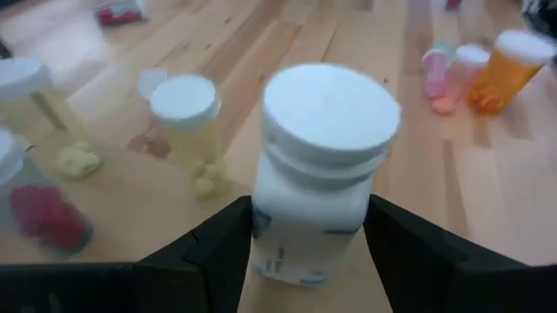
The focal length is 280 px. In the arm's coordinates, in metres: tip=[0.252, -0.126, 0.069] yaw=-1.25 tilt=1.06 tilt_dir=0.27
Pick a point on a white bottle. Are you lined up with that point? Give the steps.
White bottle: pixel (318, 175)
Spot straight below the gripper: (307, 208)
Offset right in the image ≈ -0.003 m
Offset up in the image ≈ -0.013 m, ignoring height (the point only appears above the landing spot because of the viewpoint)
Image right, in the arm's axes = (cos(yaw), sin(yaw)) = (cos(-1.25), sin(-1.25)) = (0.315, -0.949)
Image up, in the arm's axes = (-sin(yaw), cos(yaw)) = (0.949, 0.315)
Move = offset right × image right + offset up × image up = -0.003 × (0.315, -0.949) + (-0.013) × (0.949, 0.315) = (-0.013, -0.001) m
Target = tip + move = (0.252, -0.126) + (-0.013, -0.001) = (0.239, -0.127) m
Length of the move = √((-0.013)² + (-0.001)²) = 0.013 m
Lined up (within 0.02 m)? 0.013 < 0.02, so yes
